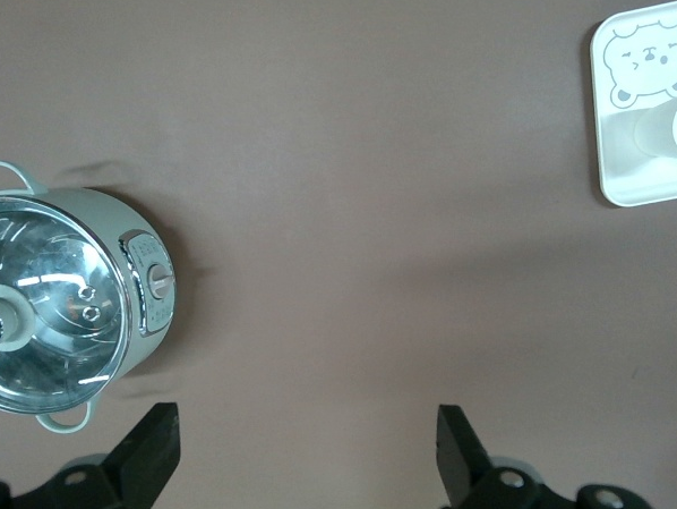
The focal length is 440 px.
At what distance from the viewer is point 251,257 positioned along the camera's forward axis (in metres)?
0.579

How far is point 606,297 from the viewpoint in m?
0.568

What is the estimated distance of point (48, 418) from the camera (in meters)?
0.512

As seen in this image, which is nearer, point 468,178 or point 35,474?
point 468,178

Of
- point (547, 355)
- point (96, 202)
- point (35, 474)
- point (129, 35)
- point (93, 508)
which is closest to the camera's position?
point (93, 508)

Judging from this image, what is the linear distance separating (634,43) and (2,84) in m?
0.773

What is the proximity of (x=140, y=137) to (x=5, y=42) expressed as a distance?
0.201 meters

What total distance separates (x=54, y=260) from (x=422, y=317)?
0.448m

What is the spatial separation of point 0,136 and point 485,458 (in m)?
0.690

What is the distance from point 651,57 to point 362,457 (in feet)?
2.051

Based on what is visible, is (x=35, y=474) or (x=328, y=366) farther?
(x=35, y=474)

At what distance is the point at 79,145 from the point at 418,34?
1.471 feet

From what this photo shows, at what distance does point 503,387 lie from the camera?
59.4cm

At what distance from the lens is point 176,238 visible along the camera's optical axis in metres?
0.580

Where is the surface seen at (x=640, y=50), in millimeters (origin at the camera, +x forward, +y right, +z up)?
(515, 352, 238)

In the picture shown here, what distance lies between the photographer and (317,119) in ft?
1.791

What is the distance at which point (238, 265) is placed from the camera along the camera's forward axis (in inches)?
22.91

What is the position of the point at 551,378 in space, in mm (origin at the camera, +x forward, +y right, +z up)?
(588, 288, -167)

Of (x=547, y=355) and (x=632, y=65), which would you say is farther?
(x=547, y=355)

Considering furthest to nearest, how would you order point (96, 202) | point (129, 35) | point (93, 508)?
point (129, 35) > point (96, 202) > point (93, 508)

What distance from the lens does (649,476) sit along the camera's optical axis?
1.989 ft

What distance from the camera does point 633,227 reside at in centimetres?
55.2

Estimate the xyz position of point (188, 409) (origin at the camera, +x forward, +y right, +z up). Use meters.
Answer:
(0.620, -0.215, -0.222)
